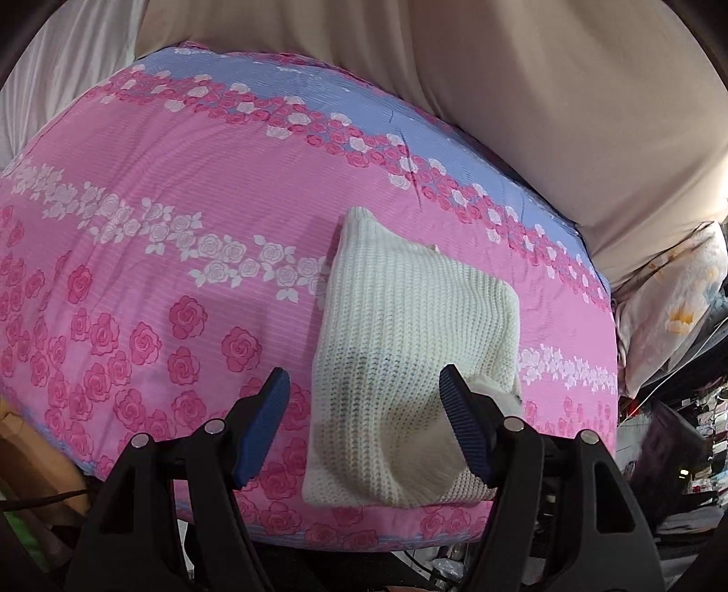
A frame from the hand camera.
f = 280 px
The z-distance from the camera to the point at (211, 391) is eight inches.
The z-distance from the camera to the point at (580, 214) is twenty-three inches.
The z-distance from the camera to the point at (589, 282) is twenty-four inches.
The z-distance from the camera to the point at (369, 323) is eight inches.
